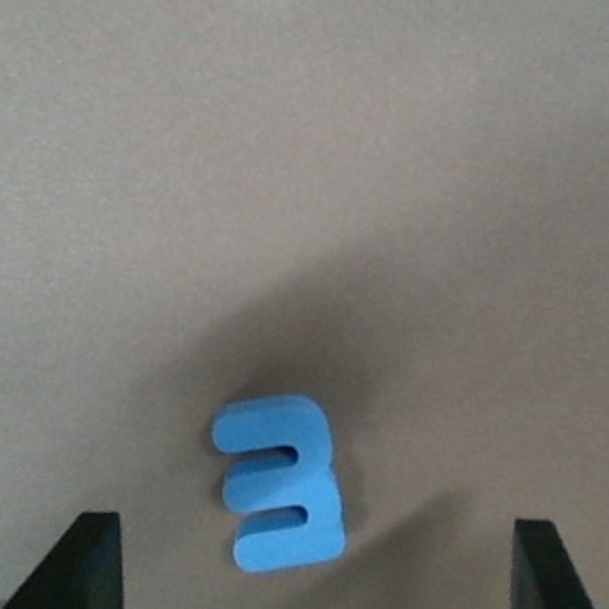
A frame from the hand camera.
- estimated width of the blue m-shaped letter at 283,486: 22 mm.
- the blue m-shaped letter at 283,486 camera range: 174 mm.
